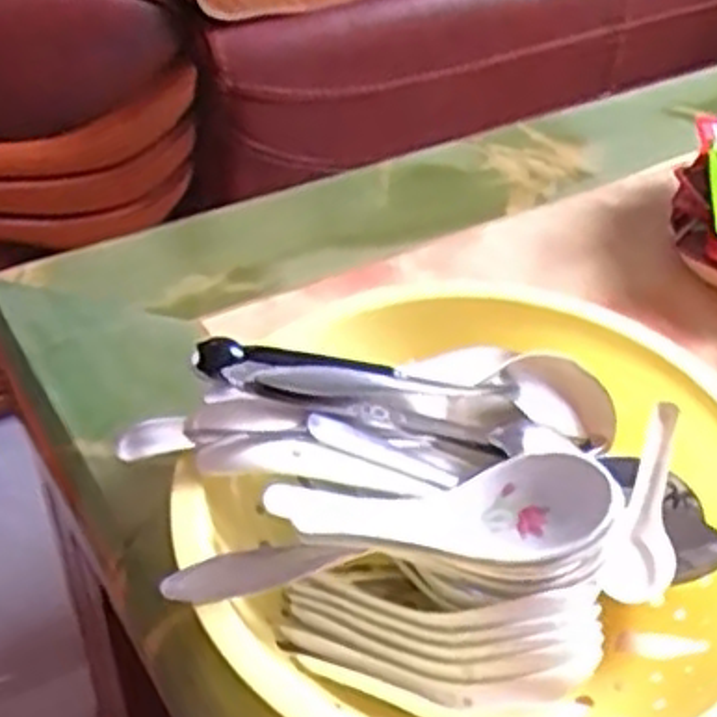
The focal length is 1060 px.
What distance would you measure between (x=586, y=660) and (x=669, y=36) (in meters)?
0.994

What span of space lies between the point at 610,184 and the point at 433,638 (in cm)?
40.1

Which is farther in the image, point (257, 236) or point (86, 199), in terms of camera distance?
point (86, 199)

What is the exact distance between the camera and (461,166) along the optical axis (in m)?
0.706

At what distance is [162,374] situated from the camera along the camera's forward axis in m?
0.552

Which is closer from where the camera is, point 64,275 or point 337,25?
point 64,275

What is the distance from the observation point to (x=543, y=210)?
679mm

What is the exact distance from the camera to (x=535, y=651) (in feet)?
1.310

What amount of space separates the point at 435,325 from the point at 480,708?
7.42 inches

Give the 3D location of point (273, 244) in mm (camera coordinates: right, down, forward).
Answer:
(-50, -68, 641)

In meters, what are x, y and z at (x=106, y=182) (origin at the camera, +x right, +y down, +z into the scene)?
(-0.236, -0.165, 1.025)

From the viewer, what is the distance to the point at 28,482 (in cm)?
111.3

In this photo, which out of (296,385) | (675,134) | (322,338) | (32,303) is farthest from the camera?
(675,134)

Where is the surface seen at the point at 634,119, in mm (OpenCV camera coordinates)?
(204, -176, 786)

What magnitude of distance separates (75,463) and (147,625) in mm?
95

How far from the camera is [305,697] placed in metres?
0.381

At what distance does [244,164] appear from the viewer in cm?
107.7

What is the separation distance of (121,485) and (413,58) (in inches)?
28.95

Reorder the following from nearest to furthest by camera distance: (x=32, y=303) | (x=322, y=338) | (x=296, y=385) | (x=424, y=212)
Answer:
(x=296, y=385)
(x=322, y=338)
(x=32, y=303)
(x=424, y=212)

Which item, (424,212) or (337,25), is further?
(337,25)

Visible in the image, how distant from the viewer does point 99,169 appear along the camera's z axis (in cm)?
101.5

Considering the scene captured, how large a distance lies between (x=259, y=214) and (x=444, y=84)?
0.543 meters

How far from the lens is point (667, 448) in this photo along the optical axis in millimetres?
476
